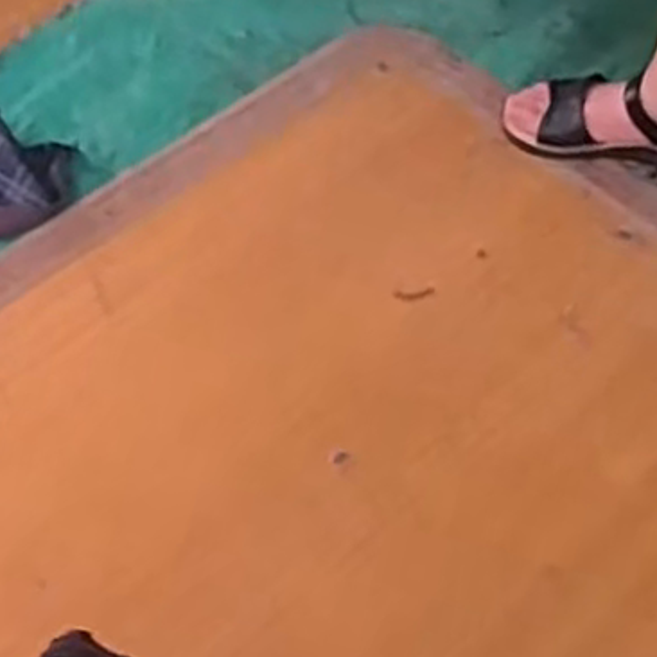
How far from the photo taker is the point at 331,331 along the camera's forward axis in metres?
1.227

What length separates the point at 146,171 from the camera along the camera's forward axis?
1.360 m

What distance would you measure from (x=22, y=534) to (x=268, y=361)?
0.285m

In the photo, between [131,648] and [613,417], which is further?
[613,417]

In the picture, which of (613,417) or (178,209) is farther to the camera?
(178,209)

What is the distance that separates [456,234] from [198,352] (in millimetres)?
310

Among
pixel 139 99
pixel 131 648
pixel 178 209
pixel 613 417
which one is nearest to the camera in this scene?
pixel 131 648

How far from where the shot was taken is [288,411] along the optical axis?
1.172m

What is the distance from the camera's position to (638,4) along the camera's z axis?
1547 mm

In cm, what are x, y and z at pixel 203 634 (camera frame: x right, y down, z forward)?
(-10.6, 26.1, 103.0)

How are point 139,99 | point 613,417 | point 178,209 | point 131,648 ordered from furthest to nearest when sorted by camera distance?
point 139,99 > point 178,209 > point 613,417 > point 131,648

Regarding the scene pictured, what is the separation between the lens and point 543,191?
1344 mm

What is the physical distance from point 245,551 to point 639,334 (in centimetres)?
46.2

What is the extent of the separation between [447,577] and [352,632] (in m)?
0.101

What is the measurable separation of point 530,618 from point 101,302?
0.531 m

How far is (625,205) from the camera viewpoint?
1.333 m

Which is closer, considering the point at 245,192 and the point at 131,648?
the point at 131,648

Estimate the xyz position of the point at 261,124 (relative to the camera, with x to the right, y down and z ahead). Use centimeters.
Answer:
(-7.3, -22.7, 138.9)

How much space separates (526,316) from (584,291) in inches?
2.76

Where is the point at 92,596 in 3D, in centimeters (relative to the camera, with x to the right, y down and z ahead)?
(-20.0, 22.9, 104.1)

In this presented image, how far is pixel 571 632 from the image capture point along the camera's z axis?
1022 millimetres

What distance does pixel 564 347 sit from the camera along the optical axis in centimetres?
122.3

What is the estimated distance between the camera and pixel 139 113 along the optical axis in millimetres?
1437
